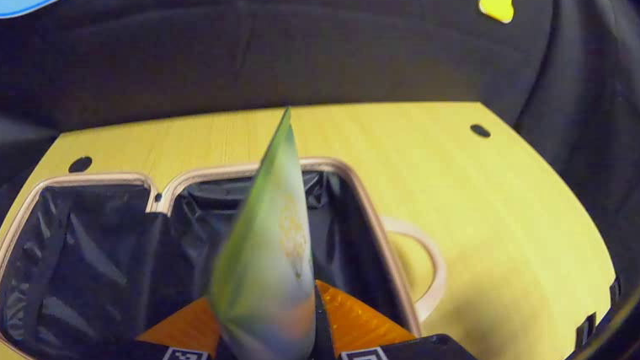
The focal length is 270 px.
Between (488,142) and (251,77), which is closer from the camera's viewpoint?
(251,77)

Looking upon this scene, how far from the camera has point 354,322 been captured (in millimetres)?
97

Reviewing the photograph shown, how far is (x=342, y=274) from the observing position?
27.9 centimetres

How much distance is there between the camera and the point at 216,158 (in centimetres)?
43.0

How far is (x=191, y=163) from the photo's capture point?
1.356 feet

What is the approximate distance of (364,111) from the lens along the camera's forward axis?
1.947ft

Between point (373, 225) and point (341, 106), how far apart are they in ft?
1.336

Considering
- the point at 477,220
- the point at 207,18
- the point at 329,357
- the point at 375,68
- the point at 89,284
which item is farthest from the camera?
the point at 375,68

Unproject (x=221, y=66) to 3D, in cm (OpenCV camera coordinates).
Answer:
(-15.7, -21.4, 38.6)

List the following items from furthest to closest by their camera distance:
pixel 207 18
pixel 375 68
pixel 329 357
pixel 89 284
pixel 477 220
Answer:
1. pixel 375 68
2. pixel 477 220
3. pixel 207 18
4. pixel 89 284
5. pixel 329 357

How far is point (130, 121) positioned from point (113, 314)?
446mm

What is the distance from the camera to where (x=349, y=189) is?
0.320m

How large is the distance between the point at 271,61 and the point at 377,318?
0.437m

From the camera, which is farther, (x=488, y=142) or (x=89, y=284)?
(x=488, y=142)

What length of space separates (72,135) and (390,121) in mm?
741

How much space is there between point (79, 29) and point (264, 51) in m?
0.313

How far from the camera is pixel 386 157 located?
1.581 feet

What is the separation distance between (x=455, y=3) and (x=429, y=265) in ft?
1.666

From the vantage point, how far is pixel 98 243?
0.217 m

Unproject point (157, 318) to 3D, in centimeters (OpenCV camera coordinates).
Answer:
(-13.6, 14.5, 17.8)

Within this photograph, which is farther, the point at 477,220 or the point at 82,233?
the point at 477,220

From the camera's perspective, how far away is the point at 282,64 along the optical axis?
16.55 inches

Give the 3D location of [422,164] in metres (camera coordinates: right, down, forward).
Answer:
(0.192, -0.029, 0.477)
